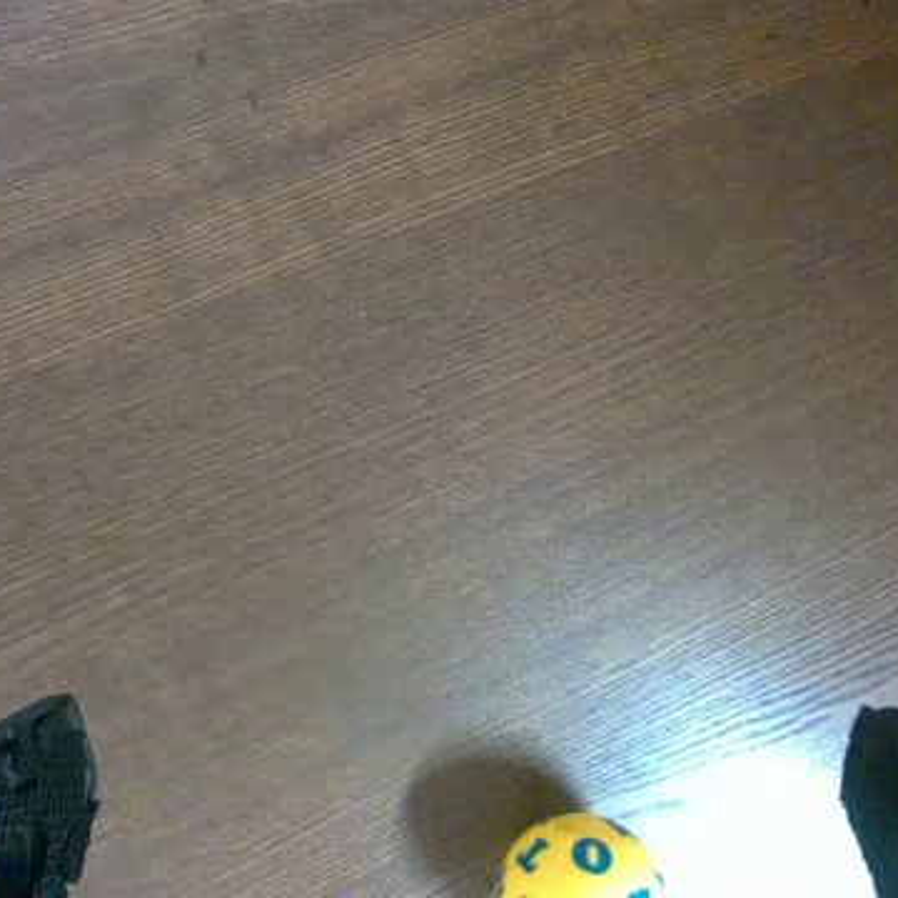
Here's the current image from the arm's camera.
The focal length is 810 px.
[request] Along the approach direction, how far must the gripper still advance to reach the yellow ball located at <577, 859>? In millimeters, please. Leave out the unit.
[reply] 126
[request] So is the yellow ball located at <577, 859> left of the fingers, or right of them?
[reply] right
